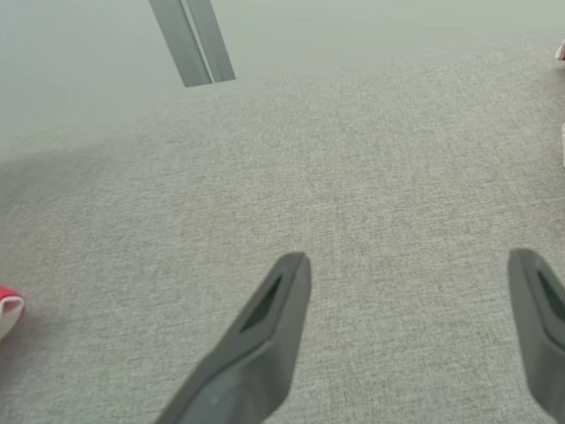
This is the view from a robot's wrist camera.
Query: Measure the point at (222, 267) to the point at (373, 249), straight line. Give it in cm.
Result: about 7.0 centimeters
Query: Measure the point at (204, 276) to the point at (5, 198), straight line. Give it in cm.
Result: about 17.0 centimeters
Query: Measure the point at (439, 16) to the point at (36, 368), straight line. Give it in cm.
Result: about 66.2 centimeters
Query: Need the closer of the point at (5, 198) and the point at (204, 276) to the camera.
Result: the point at (204, 276)
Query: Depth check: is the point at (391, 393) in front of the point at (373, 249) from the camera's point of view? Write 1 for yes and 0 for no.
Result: 1
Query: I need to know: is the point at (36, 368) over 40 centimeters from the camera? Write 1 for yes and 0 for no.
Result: 0
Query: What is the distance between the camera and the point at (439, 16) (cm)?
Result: about 68.8 centimeters
